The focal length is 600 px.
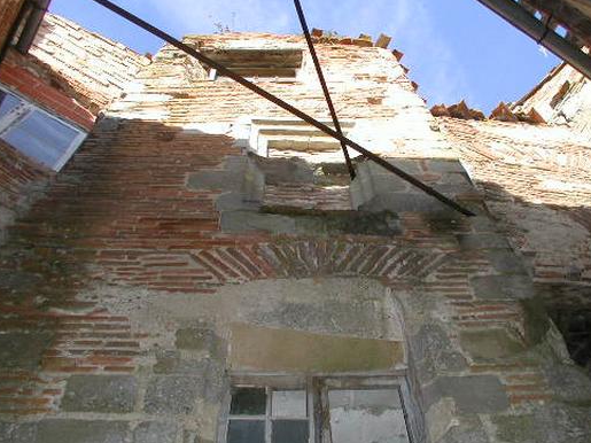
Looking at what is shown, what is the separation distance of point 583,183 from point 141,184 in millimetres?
6119

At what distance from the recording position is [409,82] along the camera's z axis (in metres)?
8.25

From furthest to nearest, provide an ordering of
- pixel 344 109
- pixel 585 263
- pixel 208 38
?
1. pixel 208 38
2. pixel 344 109
3. pixel 585 263

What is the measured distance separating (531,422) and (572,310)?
115 inches

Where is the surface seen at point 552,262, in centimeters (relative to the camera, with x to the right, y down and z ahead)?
(267, 42, 610)

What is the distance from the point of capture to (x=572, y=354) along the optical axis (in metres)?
6.22

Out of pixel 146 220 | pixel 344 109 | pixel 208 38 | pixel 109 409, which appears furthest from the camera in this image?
pixel 208 38

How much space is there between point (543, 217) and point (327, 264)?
351cm

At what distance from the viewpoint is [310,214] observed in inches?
199

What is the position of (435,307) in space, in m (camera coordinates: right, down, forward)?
(0.99, 0.61, 4.20)

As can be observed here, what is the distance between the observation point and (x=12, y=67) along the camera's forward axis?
707 cm

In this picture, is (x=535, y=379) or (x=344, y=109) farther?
(x=344, y=109)

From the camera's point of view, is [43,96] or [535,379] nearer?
[535,379]

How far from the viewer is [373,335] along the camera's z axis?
4086mm

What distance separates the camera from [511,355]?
151 inches

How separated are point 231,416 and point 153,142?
342 cm

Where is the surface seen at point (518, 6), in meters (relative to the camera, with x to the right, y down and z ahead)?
(2.47, -2.39, 6.49)

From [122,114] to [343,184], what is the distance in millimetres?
2712

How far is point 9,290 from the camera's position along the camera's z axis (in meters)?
4.18

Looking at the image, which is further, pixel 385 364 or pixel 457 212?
pixel 457 212

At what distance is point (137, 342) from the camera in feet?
12.8

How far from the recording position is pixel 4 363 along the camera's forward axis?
12.2 feet

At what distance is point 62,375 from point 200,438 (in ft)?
3.10
